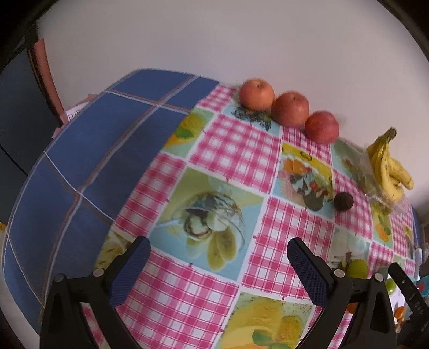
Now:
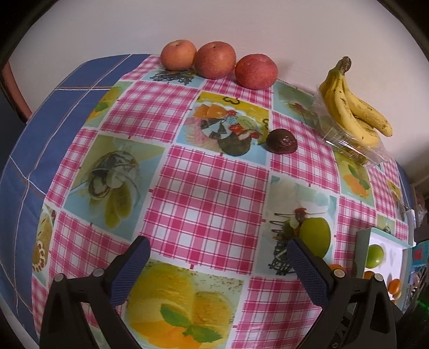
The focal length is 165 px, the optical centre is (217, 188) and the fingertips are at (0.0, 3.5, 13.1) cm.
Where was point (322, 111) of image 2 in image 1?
[368, 172]
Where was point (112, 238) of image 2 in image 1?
[217, 279]
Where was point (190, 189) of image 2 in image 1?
[285, 237]
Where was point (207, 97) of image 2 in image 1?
[288, 150]
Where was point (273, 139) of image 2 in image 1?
[341, 200]
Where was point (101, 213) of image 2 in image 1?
[202, 255]
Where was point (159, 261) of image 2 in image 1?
[260, 296]
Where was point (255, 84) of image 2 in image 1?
[322, 142]
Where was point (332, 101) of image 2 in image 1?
[378, 166]
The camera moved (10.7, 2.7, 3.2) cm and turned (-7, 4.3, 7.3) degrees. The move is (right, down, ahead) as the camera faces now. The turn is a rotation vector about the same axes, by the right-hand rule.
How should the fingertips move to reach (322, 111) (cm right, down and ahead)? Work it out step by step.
In image 1: (368, 172)
Lens distortion: too large to triangulate
Depth ~ 20.4 cm
Right of the camera ~ 17.0 cm
Down from the camera ~ -12.5 cm
Offset = (right, down, depth) - fingertips = (17.0, -12.5, 20.4) - (0.0, 3.5, 13.1) = (17.0, -16.0, 7.3) cm
Between the fingers? no
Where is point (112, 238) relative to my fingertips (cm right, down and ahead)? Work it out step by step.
In image 1: (217, 279)
Lens distortion: too large to triangulate
Depth ~ 14.2 cm
Right of the camera ~ -11.0 cm
Down from the camera ~ 5.2 cm
Offset = (right, down, depth) - fingertips = (-11.0, 5.2, 14.2) - (0.0, 3.5, 13.1) = (-11.0, 1.7, 1.1) cm
Between the fingers? no
